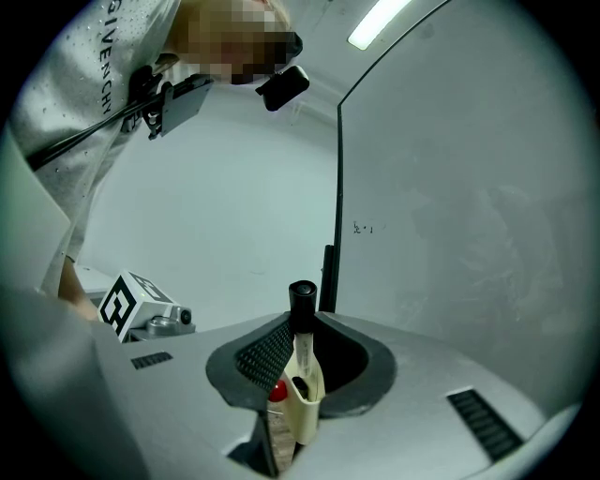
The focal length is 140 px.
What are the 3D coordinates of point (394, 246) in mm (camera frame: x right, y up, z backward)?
(133, -9, -181)

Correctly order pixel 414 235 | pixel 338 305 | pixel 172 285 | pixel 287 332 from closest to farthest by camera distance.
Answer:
pixel 287 332 < pixel 414 235 < pixel 338 305 < pixel 172 285

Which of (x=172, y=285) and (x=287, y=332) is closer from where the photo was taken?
(x=287, y=332)

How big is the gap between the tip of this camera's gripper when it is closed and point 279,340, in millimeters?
30

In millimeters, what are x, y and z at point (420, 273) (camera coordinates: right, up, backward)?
(145, -41, -139)

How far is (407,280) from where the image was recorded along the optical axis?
0.500 ft

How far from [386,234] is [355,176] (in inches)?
6.42

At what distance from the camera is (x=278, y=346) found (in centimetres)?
8.0

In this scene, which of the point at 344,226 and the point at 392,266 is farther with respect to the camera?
the point at 344,226

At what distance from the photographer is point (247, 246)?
44.26 inches

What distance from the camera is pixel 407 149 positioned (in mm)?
179

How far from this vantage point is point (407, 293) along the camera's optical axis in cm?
14.7

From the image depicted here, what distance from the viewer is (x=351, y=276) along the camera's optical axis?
0.790 feet

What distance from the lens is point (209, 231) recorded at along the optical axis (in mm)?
1028

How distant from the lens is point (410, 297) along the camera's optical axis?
14.2cm

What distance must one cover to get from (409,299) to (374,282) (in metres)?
0.058

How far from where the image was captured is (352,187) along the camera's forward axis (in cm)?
29.2

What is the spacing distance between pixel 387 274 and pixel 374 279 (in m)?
0.024

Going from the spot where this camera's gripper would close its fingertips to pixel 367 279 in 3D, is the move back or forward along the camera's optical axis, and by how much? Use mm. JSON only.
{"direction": "forward", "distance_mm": 101}

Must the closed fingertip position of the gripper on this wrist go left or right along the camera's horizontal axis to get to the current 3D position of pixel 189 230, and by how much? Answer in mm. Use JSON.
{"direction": "left", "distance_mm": 889}

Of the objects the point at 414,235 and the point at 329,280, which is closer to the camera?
the point at 414,235

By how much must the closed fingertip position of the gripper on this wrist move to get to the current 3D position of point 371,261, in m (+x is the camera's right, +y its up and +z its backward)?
(0.119, 0.019, -0.103)

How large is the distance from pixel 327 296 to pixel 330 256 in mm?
85

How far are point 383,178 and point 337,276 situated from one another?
0.203 metres

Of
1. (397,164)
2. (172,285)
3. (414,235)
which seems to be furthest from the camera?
(172,285)

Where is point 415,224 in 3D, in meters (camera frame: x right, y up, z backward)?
(0.152, 0.020, -0.157)

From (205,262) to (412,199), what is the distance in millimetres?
1254
